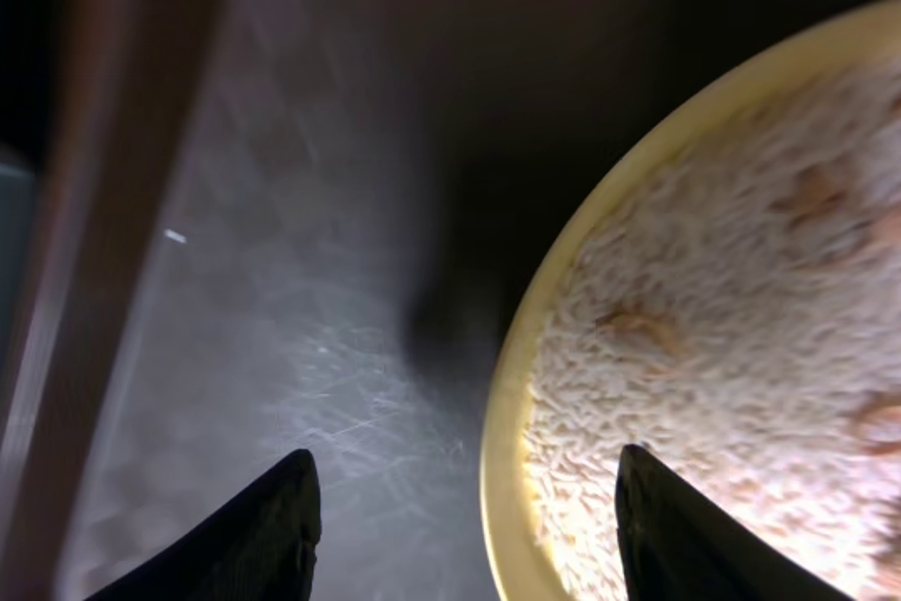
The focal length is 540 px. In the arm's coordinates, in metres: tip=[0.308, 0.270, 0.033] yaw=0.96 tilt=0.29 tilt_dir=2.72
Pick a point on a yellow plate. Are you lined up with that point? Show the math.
Yellow plate: at (801, 57)
Where the gripper would land: (467, 408)
Error right in the picture ~ 0.068 m
Error up in the picture ~ 0.082 m
Picture right, in the arm's axes = (cos(yaw), sin(yaw)) = (cos(0.96), sin(0.96)) = (0.574, 0.819)
Picture up, in the arm's axes = (-sin(yaw), cos(yaw)) = (-0.819, 0.574)
Move = error right * picture right + error up * picture up = 0.068 * (0.574, 0.819) + 0.082 * (-0.819, 0.574) = (-0.028, 0.103) m
Target = tip + move = (0.308, 0.270) + (-0.028, 0.103) = (0.280, 0.373) m
Length of the move = sqrt((-0.028)**2 + 0.103**2) = 0.107 m
Lined up (within 0.02 m)? 0.107 >= 0.02, so no
